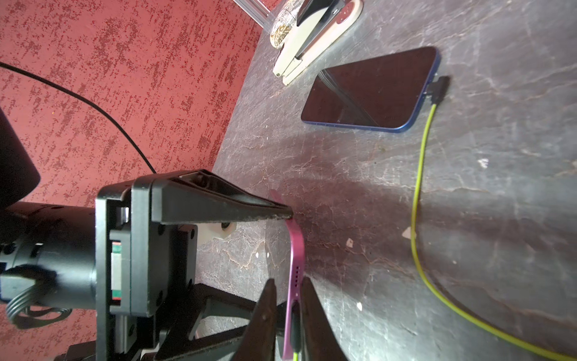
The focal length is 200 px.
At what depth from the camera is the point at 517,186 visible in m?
0.111

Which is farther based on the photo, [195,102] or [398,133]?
[195,102]

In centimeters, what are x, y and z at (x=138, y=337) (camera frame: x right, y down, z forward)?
(-9.1, 9.4, 12.6)

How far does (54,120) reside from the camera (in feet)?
1.366

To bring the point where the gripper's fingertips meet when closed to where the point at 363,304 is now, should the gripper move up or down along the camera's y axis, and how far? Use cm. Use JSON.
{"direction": "down", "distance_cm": 3.9}

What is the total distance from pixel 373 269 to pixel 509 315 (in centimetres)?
7.0

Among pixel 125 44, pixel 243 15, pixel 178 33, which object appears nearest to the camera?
pixel 125 44

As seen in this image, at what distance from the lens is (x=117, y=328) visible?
0.373 ft

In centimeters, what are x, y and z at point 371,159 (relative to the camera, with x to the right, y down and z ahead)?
(7.9, -1.5, 18.6)

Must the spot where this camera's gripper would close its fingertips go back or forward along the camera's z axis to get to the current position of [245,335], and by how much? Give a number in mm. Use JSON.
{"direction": "back", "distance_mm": 31}

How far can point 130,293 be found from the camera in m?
0.105

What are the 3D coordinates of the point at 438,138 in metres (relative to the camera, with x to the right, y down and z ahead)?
(0.113, -0.026, 0.148)

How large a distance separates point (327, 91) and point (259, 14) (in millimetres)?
546

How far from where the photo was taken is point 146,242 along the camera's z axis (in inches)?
4.04

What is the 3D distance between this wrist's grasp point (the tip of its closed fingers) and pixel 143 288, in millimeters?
75

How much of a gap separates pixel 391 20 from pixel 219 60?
0.510 m

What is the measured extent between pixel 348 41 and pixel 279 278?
28.9 cm

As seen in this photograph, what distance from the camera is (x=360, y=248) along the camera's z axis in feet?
0.551

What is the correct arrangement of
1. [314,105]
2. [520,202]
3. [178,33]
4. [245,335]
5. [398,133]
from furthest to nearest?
[178,33] > [314,105] > [398,133] > [520,202] > [245,335]

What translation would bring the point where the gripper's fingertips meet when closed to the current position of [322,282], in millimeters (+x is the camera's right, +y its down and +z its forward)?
(34, 39, 90)

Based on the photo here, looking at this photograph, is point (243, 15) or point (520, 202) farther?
point (243, 15)

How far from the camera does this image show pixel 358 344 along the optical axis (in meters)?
0.147

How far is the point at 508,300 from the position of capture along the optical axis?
0.331ft

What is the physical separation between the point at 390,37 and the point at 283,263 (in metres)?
0.256

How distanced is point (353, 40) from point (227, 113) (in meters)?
0.449

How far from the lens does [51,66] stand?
16.02 inches
